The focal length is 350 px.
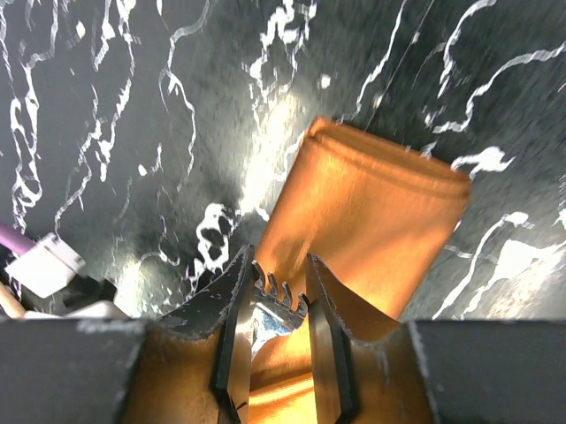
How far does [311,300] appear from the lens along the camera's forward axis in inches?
4.66

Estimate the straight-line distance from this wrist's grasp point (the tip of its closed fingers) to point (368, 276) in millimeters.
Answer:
43

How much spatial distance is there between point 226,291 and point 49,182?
219mm

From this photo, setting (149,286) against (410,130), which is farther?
(149,286)

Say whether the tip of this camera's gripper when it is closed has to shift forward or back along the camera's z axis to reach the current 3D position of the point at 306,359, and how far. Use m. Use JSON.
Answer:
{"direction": "forward", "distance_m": 0.038}

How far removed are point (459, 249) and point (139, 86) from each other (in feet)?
0.647

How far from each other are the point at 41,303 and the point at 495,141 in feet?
1.131

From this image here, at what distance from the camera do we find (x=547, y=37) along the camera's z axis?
0.442 feet

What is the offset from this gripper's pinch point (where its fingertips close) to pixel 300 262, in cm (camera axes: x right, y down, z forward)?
(0.8, 0.3, 1.9)

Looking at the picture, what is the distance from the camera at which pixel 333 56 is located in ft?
0.534

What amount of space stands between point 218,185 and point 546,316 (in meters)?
0.179

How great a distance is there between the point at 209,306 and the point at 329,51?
0.433ft

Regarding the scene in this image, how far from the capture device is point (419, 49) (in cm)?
15.0

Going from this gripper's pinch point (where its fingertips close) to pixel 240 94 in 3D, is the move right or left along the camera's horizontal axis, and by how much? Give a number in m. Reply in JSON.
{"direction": "left", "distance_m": 0.023}

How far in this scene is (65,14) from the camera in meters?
0.207

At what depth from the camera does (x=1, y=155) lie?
258 mm

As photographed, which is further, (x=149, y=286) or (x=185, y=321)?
(x=149, y=286)

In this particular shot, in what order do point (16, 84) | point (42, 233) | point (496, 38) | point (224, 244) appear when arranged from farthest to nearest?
1. point (42, 233)
2. point (16, 84)
3. point (224, 244)
4. point (496, 38)

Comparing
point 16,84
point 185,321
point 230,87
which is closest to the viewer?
point 185,321

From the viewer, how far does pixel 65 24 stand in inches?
8.22

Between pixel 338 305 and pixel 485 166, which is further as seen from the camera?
pixel 485 166

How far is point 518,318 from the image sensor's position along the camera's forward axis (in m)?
0.170

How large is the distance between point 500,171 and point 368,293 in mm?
80

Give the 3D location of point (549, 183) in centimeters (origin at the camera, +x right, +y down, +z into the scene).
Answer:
(11.3, -1.4, 14.7)

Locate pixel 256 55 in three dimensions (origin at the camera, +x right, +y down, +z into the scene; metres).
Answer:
(-0.015, -0.081, 0.175)

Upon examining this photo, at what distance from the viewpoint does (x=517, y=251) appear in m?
0.158

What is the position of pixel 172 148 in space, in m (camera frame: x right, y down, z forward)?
(-0.068, -0.040, 0.206)
